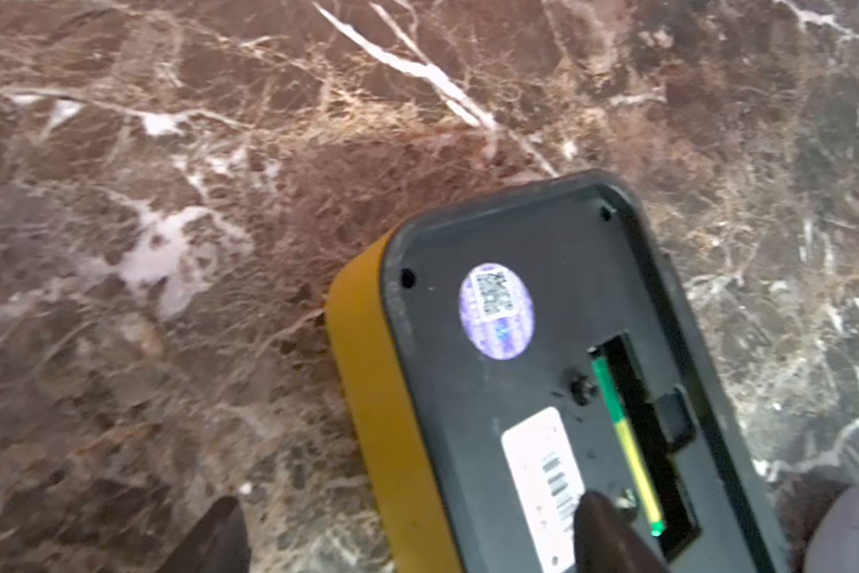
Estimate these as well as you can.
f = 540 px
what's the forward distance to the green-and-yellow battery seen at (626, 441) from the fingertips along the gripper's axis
Approximately 4.4 cm.
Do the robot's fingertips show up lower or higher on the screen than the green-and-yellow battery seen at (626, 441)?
Lower.
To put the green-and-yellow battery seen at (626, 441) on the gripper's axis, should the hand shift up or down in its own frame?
Down.
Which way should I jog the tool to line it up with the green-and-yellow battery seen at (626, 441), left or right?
Right.
